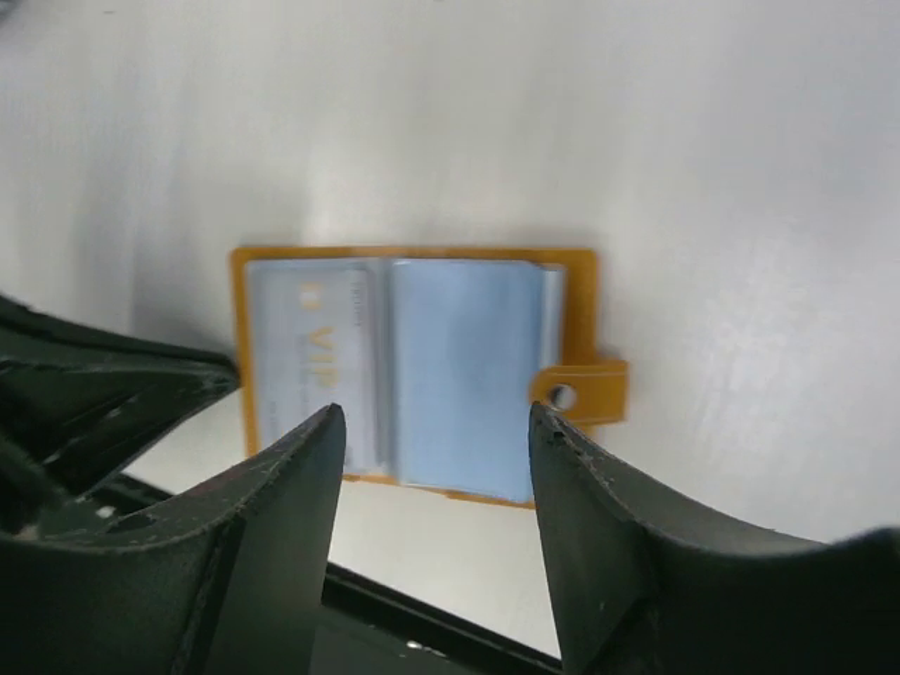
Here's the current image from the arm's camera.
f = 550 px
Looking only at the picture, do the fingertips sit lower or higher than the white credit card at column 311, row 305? In the picture, the fingertips appear lower than the white credit card at column 311, row 305.
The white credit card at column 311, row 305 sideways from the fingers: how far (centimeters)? Estimate: 5.7 cm left.
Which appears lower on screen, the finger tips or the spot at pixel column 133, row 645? In the frame, the spot at pixel column 133, row 645 appears lower than the finger tips.
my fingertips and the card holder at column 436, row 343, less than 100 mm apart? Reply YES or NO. YES
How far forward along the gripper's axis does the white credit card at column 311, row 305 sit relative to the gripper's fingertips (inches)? Close to 3.4 in.
